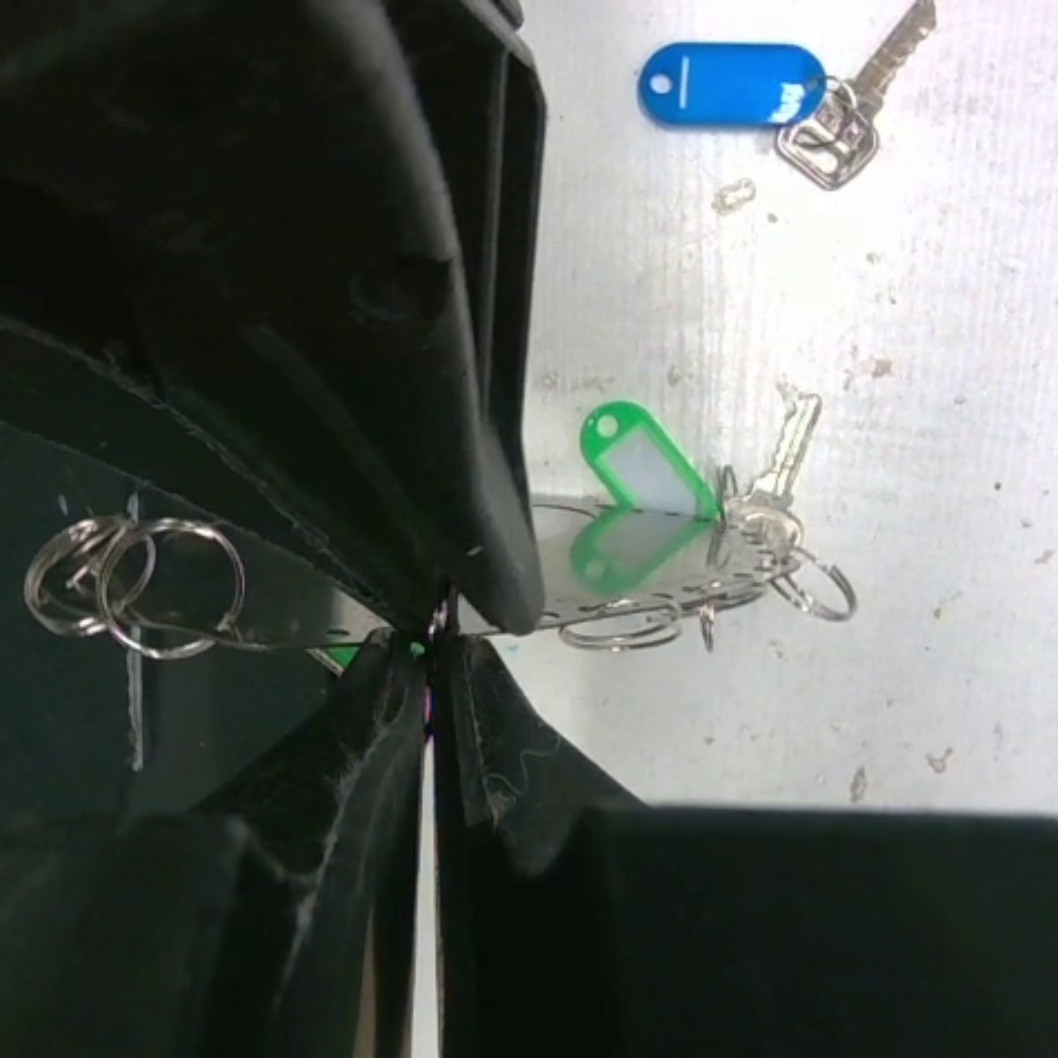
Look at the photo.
Would the gripper, opening to 12 mm, be wide enough for the green tag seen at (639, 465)? Yes or no?

No

To bring the blue key over to the green tag, does the robot need to move it down or up in the image?

Down

